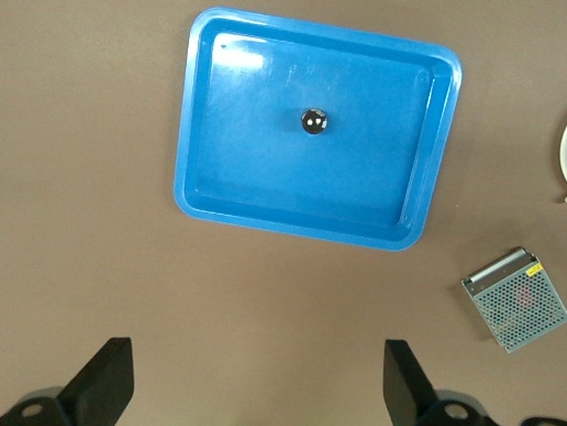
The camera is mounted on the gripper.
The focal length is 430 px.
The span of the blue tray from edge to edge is 335 mm.
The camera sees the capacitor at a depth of 506 mm.
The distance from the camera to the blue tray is 587 mm.
